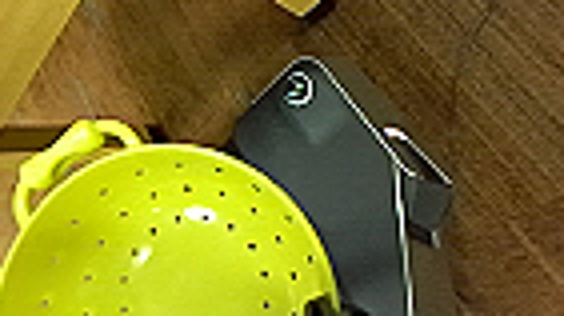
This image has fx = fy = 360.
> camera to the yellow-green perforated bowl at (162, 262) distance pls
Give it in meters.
It's 0.150 m away.
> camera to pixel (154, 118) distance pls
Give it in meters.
It's 1.230 m away.
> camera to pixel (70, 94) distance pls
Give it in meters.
It's 1.488 m away.
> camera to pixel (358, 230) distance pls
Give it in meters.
It's 0.552 m away.
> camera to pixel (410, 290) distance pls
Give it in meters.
It's 0.503 m away.
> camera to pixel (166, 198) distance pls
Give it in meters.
It's 0.151 m away.
